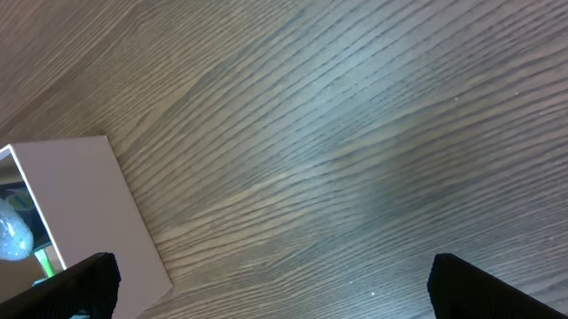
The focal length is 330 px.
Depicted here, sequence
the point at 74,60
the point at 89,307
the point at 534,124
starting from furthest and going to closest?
the point at 74,60 → the point at 534,124 → the point at 89,307

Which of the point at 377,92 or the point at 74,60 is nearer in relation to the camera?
the point at 377,92

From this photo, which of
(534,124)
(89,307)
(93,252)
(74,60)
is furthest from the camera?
(74,60)

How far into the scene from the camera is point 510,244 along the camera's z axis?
26.5cm

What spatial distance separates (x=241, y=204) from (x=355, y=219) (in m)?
0.109

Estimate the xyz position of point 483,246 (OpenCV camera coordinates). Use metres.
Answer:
(0.160, 0.070, 0.270)

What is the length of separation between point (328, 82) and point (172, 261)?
0.251 m

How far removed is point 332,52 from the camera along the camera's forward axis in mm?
281

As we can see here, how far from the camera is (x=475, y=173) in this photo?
0.868ft

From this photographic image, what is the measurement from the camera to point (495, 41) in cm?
24.9

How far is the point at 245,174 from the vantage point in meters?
0.317

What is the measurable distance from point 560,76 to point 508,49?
0.039m

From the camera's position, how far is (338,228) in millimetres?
300

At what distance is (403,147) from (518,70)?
98 millimetres

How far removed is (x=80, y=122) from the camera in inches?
14.34

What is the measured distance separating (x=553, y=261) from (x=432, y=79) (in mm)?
167

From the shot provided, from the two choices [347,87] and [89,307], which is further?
[347,87]

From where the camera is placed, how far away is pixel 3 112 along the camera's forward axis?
39.6 centimetres

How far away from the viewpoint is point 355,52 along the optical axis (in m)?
0.276

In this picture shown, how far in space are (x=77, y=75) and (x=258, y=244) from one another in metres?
0.277

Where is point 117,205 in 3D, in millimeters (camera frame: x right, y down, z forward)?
(-173, 48, 333)

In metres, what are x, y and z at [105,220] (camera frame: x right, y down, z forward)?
(-0.174, 0.060, 0.312)
